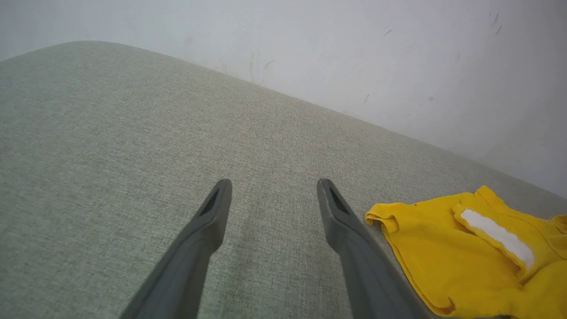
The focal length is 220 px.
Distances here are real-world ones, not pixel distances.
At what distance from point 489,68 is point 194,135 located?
54.3cm

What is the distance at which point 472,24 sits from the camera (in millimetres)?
359

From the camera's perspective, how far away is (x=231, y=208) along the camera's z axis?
0.519 feet

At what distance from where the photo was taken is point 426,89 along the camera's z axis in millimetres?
447

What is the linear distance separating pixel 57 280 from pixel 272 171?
0.149 meters

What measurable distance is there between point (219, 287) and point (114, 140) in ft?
0.484

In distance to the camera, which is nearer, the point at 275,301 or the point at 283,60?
the point at 275,301

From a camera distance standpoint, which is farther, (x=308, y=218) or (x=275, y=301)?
(x=308, y=218)

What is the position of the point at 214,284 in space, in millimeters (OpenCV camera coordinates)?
(-38, 73, 122)

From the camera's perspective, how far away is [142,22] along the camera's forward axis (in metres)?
0.458

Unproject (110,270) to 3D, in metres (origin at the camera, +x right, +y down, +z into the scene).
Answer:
(-0.093, 0.063, 0.115)

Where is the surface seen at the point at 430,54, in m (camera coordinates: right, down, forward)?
(0.286, -0.194, 0.403)

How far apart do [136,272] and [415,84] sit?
53.2 cm

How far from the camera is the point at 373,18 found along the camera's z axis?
384 mm

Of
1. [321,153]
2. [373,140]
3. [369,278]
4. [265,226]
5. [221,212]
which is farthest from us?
[373,140]

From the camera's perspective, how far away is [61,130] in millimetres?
174

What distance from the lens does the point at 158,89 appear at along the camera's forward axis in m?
0.258

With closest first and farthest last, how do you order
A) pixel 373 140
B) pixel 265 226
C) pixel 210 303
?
1. pixel 210 303
2. pixel 265 226
3. pixel 373 140

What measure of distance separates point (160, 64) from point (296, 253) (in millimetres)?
324

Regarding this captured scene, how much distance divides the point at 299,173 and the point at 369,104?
0.369m

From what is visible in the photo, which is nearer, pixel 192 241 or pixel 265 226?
pixel 192 241

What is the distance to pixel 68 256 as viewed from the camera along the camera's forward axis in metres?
0.115

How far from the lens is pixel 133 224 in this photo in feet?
0.441
